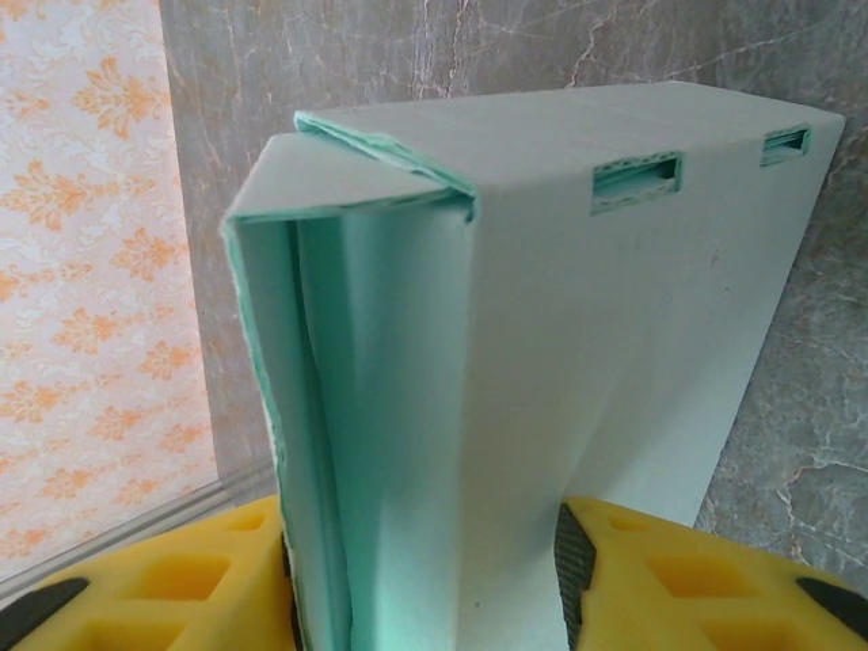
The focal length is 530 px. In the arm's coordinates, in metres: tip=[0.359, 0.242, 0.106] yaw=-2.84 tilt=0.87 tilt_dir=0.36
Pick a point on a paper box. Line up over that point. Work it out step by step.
Paper box: at (507, 297)
Going straight down, the gripper lands at: (441, 520)
Offset right in the image ≈ 0.013 m
Offset up in the image ≈ 0.049 m
Image right, in the arm's axes = (cos(yaw), sin(yaw)) = (cos(-2.84), sin(-2.84)) = (-0.955, -0.297)
Image up, in the arm's axes = (-sin(yaw), cos(yaw)) = (0.297, -0.955)
Move = offset right * image right + offset up * image up = 0.013 * (-0.955, -0.297) + 0.049 * (0.297, -0.955) = (0.002, -0.051) m
Goal = tip + move = (0.359, 0.242) + (0.002, -0.051) = (0.361, 0.191) m
Length of the move = sqrt(0.002^2 + (-0.051)^2) = 0.051 m
Lined up already (within 0.02 m)? 0.051 >= 0.02, so no
